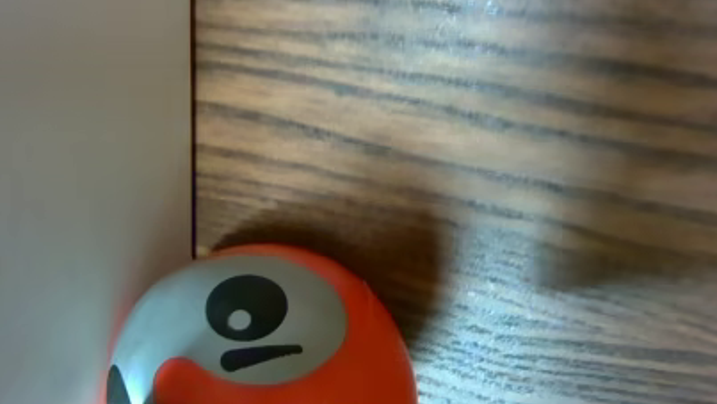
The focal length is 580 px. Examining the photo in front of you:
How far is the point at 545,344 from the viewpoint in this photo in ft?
0.389

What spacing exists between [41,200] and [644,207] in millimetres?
103

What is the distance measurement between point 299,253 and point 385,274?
20 millimetres

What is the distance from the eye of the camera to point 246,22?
0.111m

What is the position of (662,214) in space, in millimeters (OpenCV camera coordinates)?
(52, 2, 102)

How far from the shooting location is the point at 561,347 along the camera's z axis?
118 millimetres

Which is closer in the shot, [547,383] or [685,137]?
[685,137]

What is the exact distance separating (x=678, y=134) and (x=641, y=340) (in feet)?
0.134

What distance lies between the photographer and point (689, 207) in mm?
100

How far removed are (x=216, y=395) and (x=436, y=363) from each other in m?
0.054

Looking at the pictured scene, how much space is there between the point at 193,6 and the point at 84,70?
27mm

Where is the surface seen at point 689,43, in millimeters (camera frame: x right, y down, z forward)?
(50, -24, 91)

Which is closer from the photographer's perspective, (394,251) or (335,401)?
(335,401)

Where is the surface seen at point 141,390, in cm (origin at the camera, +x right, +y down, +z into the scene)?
(-3.9, 3.3, 9.9)

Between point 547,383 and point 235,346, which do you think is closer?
point 235,346

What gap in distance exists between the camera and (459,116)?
106 mm

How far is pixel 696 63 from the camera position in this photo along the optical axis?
0.302 feet

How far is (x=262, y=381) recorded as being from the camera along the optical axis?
9.5cm

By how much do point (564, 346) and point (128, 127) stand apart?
0.315ft

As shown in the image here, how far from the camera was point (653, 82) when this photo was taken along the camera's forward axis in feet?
0.311

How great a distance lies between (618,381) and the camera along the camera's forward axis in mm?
117
